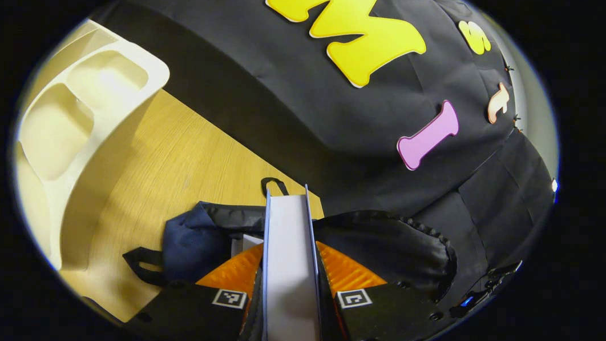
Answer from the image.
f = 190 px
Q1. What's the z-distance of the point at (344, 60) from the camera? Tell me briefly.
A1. Roughly 33.1 centimeters.

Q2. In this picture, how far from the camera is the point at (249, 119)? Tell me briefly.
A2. 39.0 centimeters or so.

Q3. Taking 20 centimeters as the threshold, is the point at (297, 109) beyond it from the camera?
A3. yes

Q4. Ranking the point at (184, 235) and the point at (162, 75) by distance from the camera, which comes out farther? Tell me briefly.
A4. The point at (184, 235) sits farther back.

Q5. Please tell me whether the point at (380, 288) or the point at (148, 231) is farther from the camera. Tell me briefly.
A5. The point at (148, 231) is further.

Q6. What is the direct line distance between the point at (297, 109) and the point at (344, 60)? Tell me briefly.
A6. Close to 17.2 centimeters.

